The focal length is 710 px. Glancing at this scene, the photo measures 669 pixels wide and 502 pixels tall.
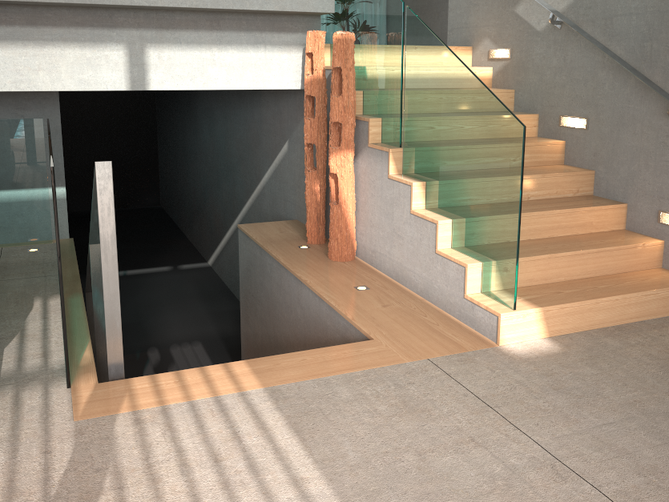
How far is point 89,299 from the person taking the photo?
556 centimetres

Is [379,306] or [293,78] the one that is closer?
[379,306]

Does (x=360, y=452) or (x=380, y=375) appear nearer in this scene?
(x=360, y=452)

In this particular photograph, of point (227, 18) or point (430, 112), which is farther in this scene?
point (227, 18)

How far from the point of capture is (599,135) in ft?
15.5

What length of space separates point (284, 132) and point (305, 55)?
1189mm

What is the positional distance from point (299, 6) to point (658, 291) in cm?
310

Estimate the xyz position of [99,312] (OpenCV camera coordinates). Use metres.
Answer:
(-1.43, 0.37, 4.39)

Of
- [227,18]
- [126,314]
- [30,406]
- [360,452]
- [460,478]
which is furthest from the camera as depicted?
[126,314]

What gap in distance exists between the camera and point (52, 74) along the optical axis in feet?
16.0

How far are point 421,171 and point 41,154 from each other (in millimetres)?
2991

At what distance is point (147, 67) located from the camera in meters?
5.08

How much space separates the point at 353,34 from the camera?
4788 mm

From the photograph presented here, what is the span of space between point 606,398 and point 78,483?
83.5 inches

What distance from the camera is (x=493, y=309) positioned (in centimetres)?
363

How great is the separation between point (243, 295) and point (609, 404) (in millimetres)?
3846

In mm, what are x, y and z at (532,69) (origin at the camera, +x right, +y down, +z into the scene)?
(1517, -1393, 5314)

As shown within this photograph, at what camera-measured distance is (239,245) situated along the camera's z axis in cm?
628

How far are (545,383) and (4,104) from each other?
5.31 metres

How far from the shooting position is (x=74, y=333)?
3793 mm

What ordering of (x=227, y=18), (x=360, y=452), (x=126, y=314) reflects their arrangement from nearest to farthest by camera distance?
(x=360, y=452), (x=227, y=18), (x=126, y=314)

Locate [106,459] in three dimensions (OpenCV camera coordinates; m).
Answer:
(-0.82, 0.75, 2.62)

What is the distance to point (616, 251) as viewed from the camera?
4.19m
